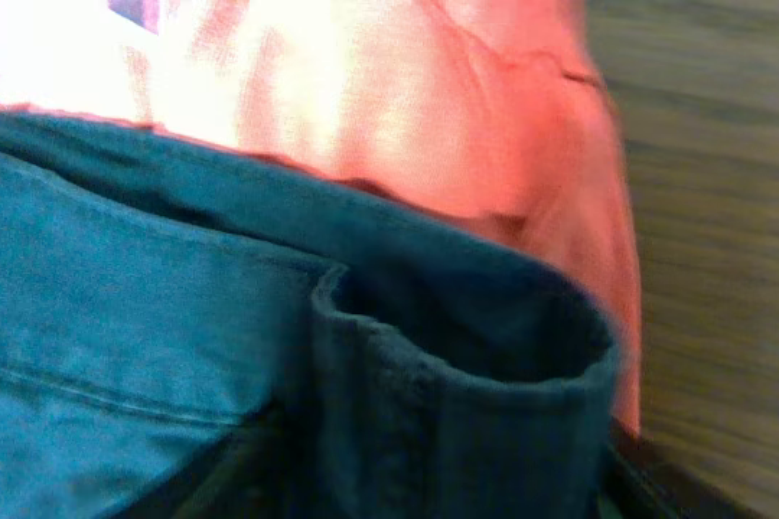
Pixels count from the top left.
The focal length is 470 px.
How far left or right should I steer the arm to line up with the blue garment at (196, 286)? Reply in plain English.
Approximately 4.7 cm left.
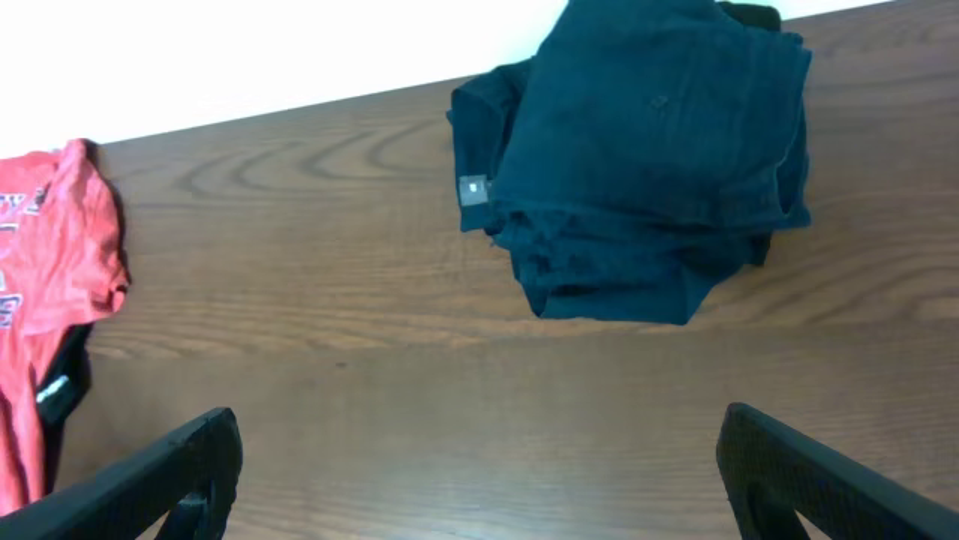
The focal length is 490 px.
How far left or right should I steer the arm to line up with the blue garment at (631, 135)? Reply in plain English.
Approximately 13.7 cm right.
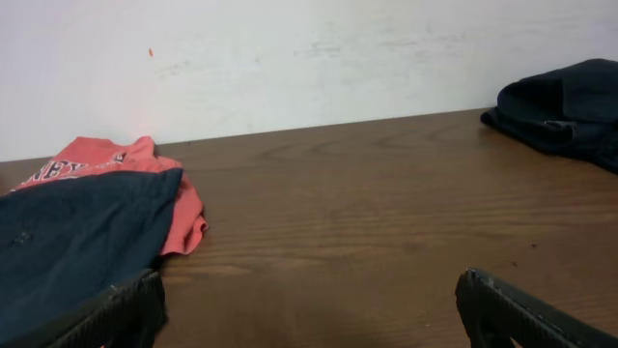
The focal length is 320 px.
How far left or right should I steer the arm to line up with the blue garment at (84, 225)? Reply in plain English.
Approximately 24.8 cm left.
